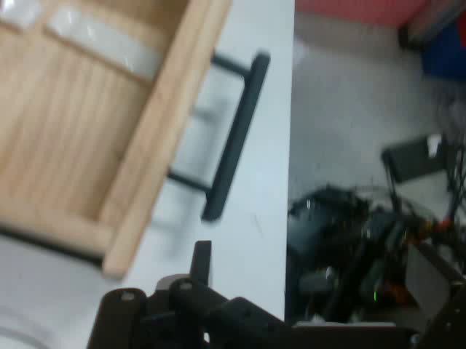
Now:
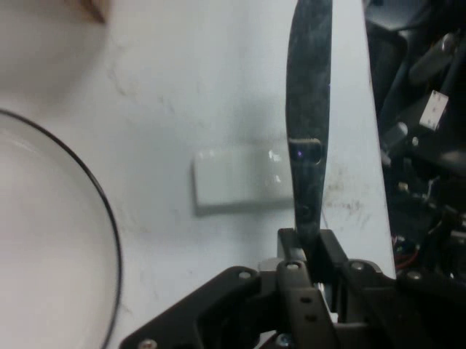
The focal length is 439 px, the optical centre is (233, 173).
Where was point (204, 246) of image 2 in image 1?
out of view
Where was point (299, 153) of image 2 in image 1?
out of view
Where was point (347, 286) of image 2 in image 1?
on the gripper
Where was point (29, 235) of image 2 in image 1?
out of view
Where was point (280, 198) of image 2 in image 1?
out of view
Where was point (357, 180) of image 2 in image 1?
out of view
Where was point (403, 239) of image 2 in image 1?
out of view
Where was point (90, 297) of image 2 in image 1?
out of view
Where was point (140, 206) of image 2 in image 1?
out of view
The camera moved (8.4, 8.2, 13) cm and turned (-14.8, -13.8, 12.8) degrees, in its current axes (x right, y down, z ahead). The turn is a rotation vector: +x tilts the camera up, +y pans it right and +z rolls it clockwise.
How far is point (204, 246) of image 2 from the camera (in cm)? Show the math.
In image 1: out of view, so can't triangulate
Estimated depth ≈ 25.1 cm
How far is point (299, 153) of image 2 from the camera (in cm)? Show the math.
In image 1: out of view, so can't triangulate
Estimated depth ≈ 17.5 cm
